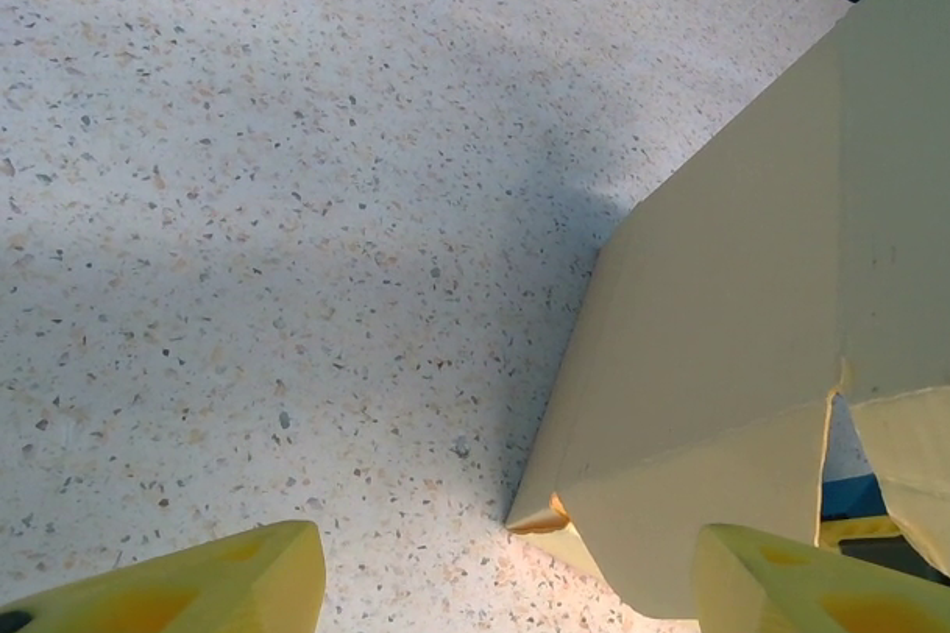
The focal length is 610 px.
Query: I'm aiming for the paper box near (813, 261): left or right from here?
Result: That's right.
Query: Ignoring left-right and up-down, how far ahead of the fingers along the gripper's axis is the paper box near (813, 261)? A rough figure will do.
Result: 6 cm.
